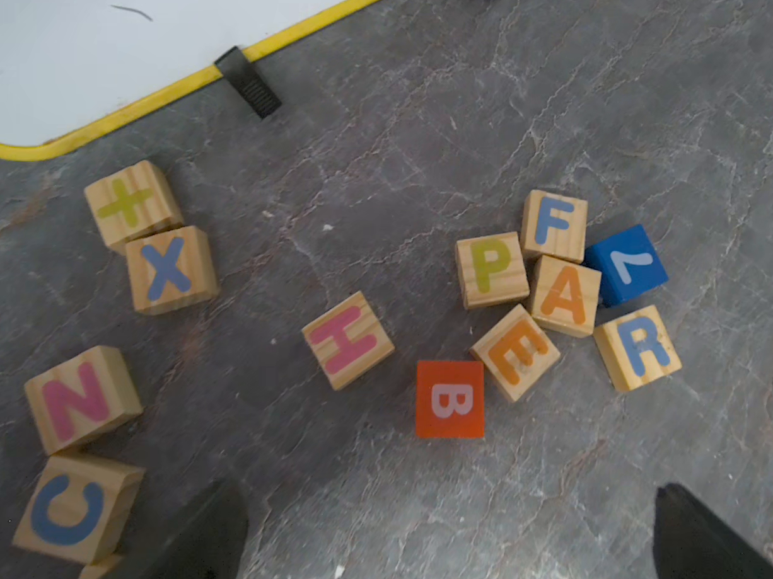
If a spotlight crossed the photo starting at the left edge, would it light the block at (565, 297) after or before lighting the centre?
After.
Would a sideways shift to the camera's right take the gripper toward or away from the block at (565, 297)?
Toward.
Would the blue number cube at (626, 263) sit on the left once the photo is rotated through 180 degrees?
Yes.
